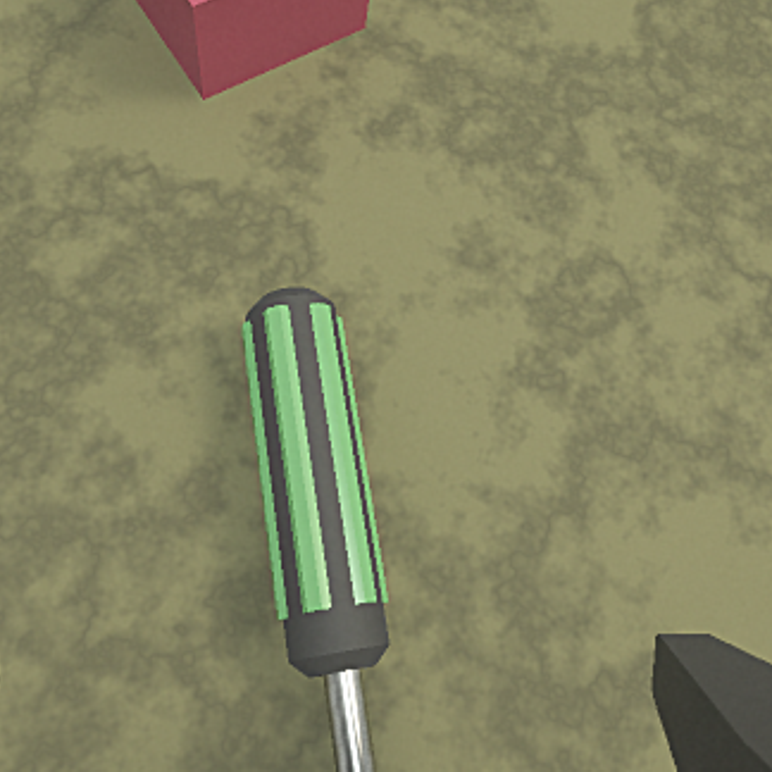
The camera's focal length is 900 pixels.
The remaining forward travel before the fingers are even with the screwdriver is 3.5 centimeters.
Seen from the gripper's frame, the fingertips reach the surface at (63, 213) by moving 6.0 centimeters left, 5.1 centimeters up and 8.0 centimeters forward.
The end effector points straight at the surface at (67, 704) after shifting 4.7 centimeters left and 2.7 centimeters down.
In the left-right direction, the screwdriver is displaced from the claw by 0.4 centimeters left.
The left/right displacement of the surface at (549, 501) relative to the tool tip is 3.9 centimeters right.
The fingertips would draw even with the surface at (67, 704) after a forward move of 2.8 centimeters.
Counting only the direction the gripper points, the surface at (549, 501) is ahead of the jaw tips by 5.8 centimeters.
